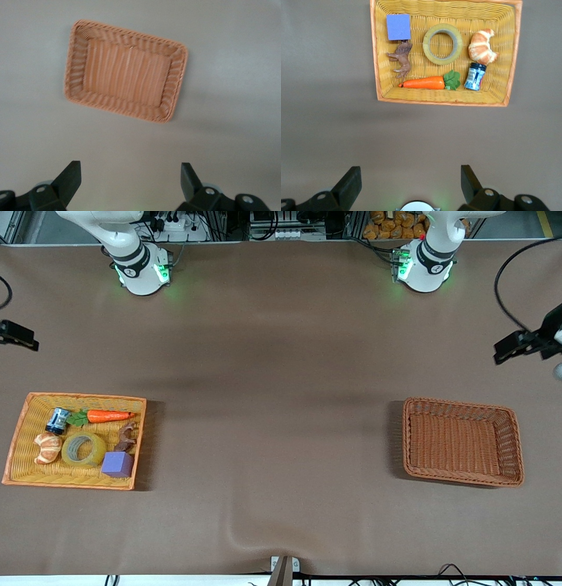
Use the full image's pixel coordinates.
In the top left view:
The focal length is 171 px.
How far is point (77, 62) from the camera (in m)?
0.527
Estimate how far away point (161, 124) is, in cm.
59.6
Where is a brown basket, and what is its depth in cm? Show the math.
Pixel: (132, 34)
Edge pixels: (67, 57), (181, 85)
Span in the image = sqrt((181 - 67)^2 + (85 - 57)^2) = 117 px
Real span: about 34.5 cm
Depth = focal length * real span / span in the image = 171 * 34.5 / 117 = 50.4 cm
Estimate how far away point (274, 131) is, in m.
0.591
